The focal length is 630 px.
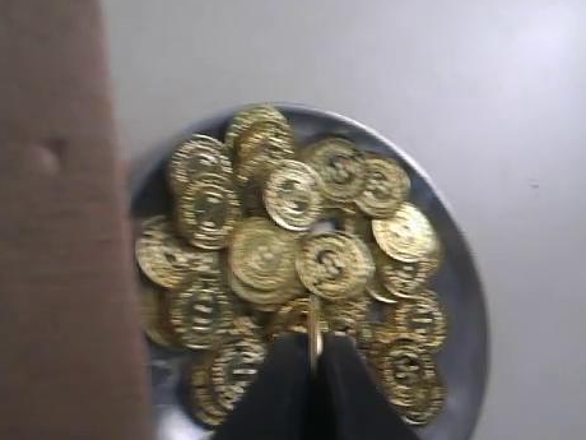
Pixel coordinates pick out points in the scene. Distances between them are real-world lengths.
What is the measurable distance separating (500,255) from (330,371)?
297 millimetres

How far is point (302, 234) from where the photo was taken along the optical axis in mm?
304

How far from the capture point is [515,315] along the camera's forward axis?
14.44 inches

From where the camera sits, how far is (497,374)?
1.155 ft

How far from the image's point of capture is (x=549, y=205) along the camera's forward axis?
39.9cm

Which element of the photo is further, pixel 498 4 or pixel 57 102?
pixel 498 4

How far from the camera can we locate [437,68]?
38.2cm

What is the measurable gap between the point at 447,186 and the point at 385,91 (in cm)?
6.7

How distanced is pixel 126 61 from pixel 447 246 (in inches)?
7.45

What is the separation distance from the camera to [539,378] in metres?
0.365

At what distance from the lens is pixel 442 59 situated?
385 mm

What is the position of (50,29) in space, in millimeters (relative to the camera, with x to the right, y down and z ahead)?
(-65, -51, 172)

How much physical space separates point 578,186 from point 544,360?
0.122 metres

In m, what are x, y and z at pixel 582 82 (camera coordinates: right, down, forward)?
(0.206, -0.098, 0.442)

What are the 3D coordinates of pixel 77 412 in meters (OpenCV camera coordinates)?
(-0.053, 0.047, 0.158)

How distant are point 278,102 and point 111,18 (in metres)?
0.089

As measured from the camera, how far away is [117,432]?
16.2 centimetres

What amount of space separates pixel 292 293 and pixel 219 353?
43 millimetres

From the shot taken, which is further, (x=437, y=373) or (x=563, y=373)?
(x=563, y=373)

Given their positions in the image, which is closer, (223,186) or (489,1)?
(223,186)

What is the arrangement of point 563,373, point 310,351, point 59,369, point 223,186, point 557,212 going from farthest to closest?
1. point 557,212
2. point 563,373
3. point 223,186
4. point 59,369
5. point 310,351

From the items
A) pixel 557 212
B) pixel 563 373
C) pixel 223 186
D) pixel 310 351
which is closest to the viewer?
pixel 310 351

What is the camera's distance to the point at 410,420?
1.026ft
